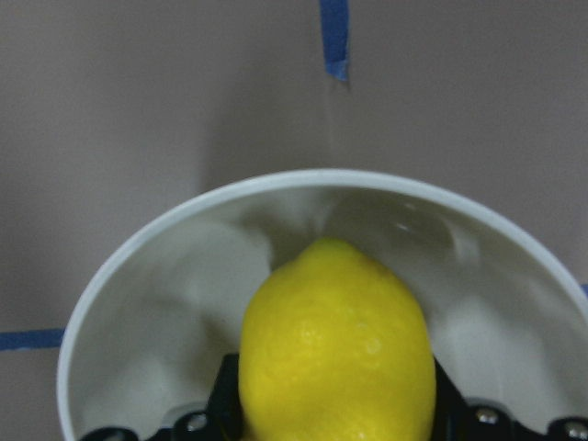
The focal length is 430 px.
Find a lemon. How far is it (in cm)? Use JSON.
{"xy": [337, 363], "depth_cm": 11.3}
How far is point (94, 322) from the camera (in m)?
0.116
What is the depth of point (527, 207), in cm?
16.6
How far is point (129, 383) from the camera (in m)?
0.143
